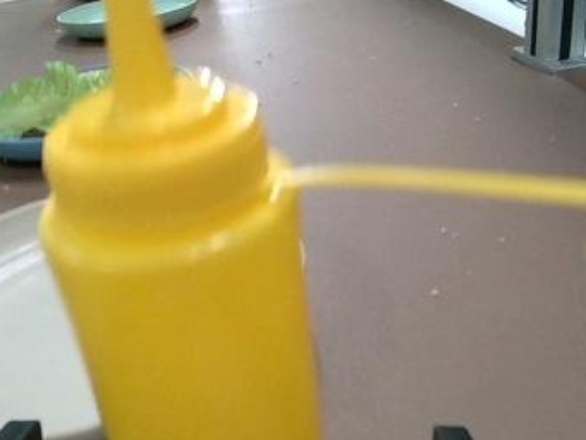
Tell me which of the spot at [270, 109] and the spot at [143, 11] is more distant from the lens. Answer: It would be the spot at [270, 109].
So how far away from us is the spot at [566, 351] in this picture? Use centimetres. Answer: The spot at [566, 351] sits about 26.9 cm away.
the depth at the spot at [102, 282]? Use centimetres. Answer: About 10.4 cm from the camera.
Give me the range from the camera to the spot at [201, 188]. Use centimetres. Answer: 10.1 cm.
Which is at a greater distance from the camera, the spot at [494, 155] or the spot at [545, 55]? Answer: Farther: the spot at [545, 55]
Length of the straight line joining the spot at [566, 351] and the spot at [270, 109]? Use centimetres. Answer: My estimate is 35.4 cm.
